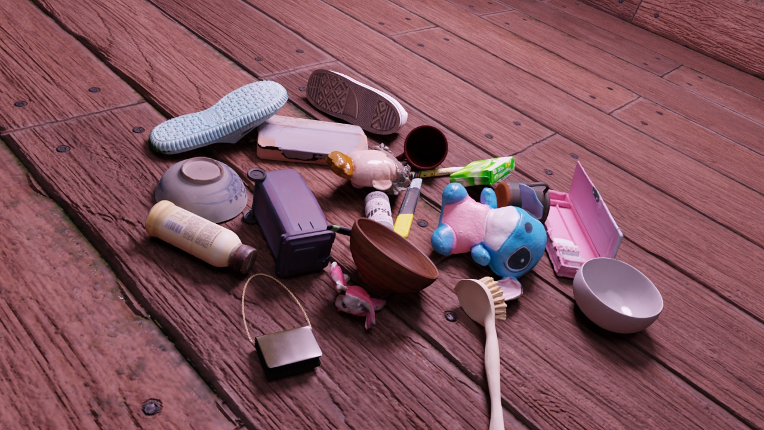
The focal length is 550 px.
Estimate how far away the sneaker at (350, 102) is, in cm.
121.2
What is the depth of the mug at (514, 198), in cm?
101.0
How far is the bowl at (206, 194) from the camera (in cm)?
89.2
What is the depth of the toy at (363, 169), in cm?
99.0
